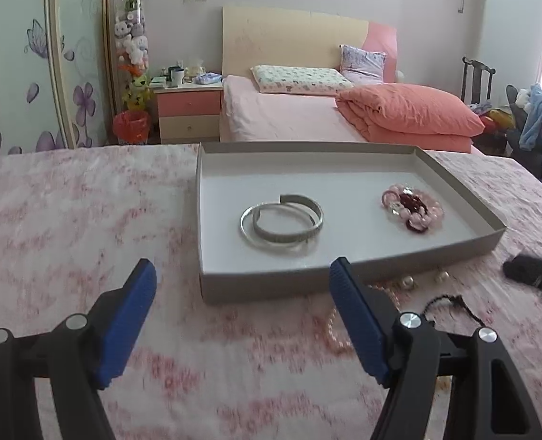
**Question:** Assess if the spot at 355,32 is at a larger distance from the camera than the spot at 460,91.
**Answer:** no

**Question:** distance from the spot at 444,4 to the spot at 173,50?
**Answer:** Approximately 2.61 m.

**Question:** Is the spot at 345,330 nearer the camera than the spot at 444,4, or is it the reverse?
**Answer:** It looks like the spot at 345,330 is nearer.

**Question:** What is the Euclidean distance between the spot at 490,124 and the spot at 355,32?
**Answer:** Roughly 1.33 m.

**Question:** What's the distance from my viewpoint to the spot at 490,124?
**Answer:** 1.75 m, roughly.

**Question:** what is distance of the spot at 173,50 to the camera
**Answer:** The camera is 1.83 m from the spot at 173,50.

**Question:** From the camera, how far is the spot at 455,363?
**Answer:** Approximately 0.06 m.

**Question:** Please give distance of the spot at 460,91 from the spot at 345,330.
**Answer:** It's about 3.43 m.

